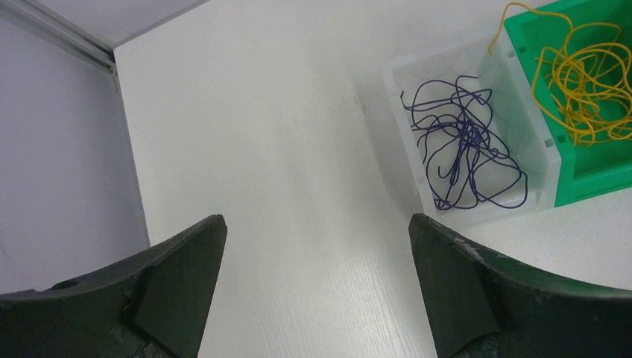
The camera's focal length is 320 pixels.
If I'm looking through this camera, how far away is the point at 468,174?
around 34.6 cm
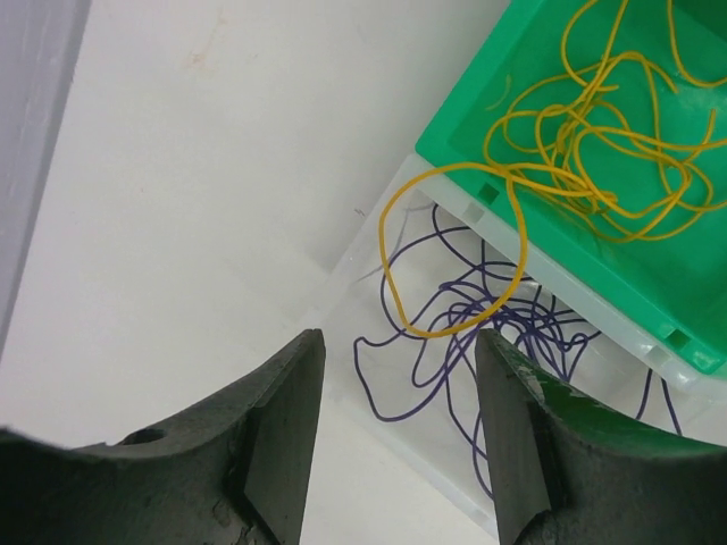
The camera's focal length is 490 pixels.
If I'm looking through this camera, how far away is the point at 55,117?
around 37.1 cm
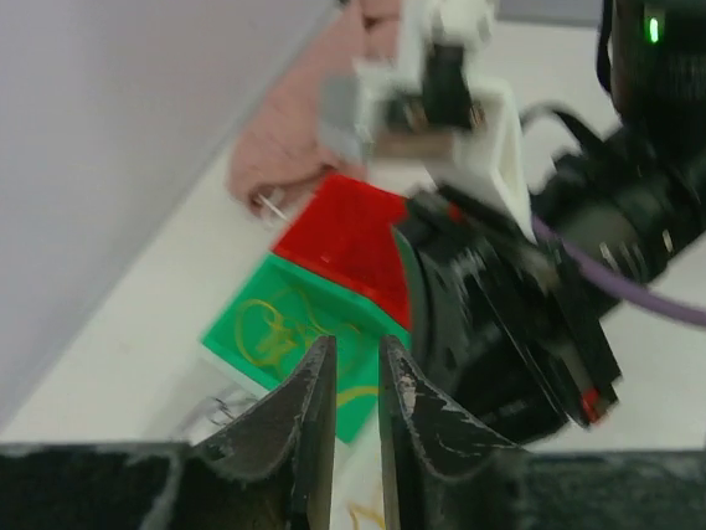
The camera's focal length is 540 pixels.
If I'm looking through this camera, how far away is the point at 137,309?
around 70.8 cm
